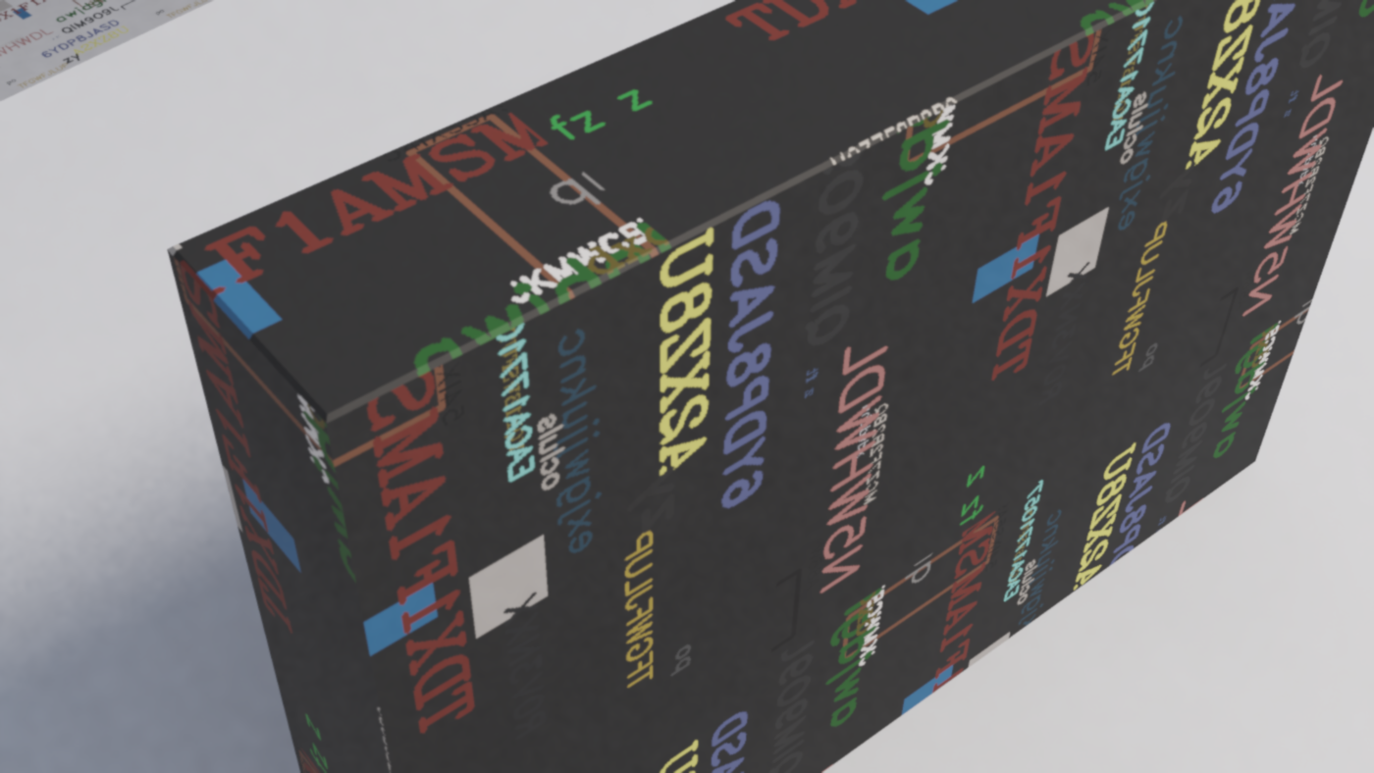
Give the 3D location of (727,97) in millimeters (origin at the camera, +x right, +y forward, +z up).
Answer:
(7, 304, 50)

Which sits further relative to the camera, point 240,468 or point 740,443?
point 740,443

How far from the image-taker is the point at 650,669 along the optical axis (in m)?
0.350

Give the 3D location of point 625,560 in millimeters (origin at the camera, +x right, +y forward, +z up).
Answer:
(-11, 321, -32)

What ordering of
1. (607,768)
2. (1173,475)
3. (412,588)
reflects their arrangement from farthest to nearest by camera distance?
(1173,475) → (607,768) → (412,588)

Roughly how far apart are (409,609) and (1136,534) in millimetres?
262

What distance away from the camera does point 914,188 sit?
1.026ft

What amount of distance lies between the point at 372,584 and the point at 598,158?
7.9 centimetres

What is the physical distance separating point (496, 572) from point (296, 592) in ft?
0.125

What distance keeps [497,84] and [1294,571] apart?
330 mm

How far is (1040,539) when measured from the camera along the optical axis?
443mm

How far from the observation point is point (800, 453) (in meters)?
0.340

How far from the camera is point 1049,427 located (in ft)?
1.339

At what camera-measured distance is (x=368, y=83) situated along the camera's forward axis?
0.646 m

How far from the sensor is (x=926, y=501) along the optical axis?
15.29 inches

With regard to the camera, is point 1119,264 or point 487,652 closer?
point 487,652

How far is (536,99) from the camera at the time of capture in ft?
0.995

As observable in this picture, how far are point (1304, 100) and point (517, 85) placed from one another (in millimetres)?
325

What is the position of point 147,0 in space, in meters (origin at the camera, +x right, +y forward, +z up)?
(-0.728, 2.370, 0.521)

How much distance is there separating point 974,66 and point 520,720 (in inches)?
5.75

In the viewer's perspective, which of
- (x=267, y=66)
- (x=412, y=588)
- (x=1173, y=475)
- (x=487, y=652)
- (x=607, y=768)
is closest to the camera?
(x=412, y=588)

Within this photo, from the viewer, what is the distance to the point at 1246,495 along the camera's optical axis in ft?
1.663

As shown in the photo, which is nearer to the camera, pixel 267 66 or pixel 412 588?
pixel 412 588
